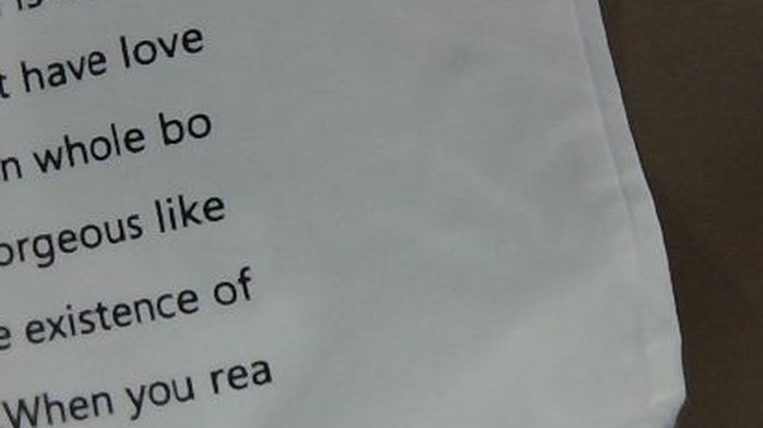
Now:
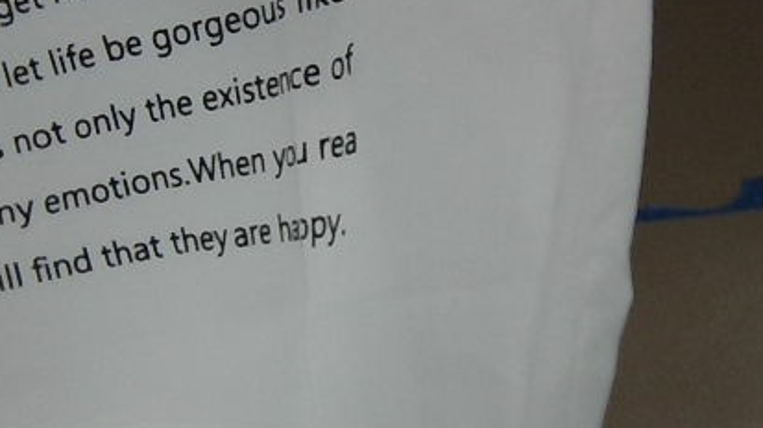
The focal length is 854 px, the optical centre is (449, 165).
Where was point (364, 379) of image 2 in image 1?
out of view
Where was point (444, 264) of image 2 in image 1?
out of view
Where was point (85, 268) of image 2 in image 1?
out of view
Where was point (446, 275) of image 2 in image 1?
out of view
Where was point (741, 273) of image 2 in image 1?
out of view
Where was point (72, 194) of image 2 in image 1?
out of view
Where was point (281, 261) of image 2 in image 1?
out of view
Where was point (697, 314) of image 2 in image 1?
out of view
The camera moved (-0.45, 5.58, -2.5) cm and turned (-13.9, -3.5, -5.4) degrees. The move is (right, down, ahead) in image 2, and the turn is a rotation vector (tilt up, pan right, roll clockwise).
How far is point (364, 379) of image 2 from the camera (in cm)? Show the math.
Same point in image 1: out of view, so can't triangulate
Depth ≈ 22.8 cm
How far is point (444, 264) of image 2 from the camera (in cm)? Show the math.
Same point in image 1: out of view, so can't triangulate
Depth ≈ 21.4 cm
